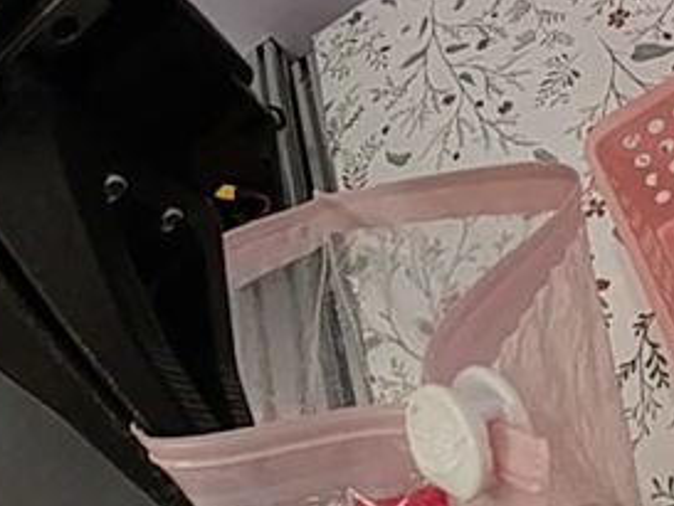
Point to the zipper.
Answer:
[383,220]

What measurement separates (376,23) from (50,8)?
630mm

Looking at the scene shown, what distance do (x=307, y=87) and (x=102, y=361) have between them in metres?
0.660

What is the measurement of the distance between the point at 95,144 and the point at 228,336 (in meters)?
0.045

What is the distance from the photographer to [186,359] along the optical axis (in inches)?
6.28

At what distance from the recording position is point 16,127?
0.455 ft

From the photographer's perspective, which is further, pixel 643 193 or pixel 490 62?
pixel 490 62

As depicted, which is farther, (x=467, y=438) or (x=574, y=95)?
(x=574, y=95)

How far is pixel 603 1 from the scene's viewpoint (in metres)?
0.579

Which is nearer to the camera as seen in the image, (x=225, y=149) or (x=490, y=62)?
(x=225, y=149)

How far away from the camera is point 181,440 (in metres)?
0.127

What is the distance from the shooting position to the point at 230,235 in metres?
0.190

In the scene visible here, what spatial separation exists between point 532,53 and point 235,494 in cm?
52.8

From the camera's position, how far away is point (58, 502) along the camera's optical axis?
63.7cm

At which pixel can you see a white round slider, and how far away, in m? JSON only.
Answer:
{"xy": [462, 428], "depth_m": 0.107}

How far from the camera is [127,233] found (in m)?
0.160

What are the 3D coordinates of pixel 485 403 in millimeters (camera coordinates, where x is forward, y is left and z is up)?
(107, -19, -20)

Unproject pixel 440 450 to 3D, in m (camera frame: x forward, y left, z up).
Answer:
(0.109, -0.013, -0.026)

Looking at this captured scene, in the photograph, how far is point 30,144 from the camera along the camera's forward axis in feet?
0.452
